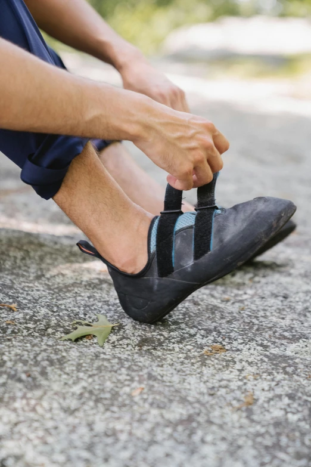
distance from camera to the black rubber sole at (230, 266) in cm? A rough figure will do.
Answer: 97cm
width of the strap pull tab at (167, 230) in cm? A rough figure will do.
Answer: 2cm
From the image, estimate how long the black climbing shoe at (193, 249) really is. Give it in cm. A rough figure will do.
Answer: 25cm
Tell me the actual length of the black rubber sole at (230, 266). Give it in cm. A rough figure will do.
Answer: 24cm
